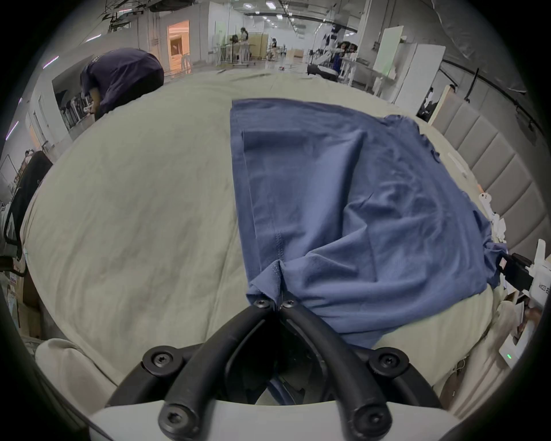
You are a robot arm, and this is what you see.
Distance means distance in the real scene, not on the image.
Let me check the distance from the spot at (229, 101) to the spot at (252, 169). Reply in plain English.
Best guess: 0.251 m.
Which of the spot at (180, 207) or the spot at (293, 327) is the shorter distance from the camera? Reply in plain English.
Pretty sure it's the spot at (293, 327).
closest to cam between the spot at (268, 244) and the spot at (308, 127)? Reply in plain English.
The spot at (268, 244) is nearer.
What's the depth to the spot at (280, 193)? Reply in plain English.
The spot at (280, 193) sits about 0.168 m away.
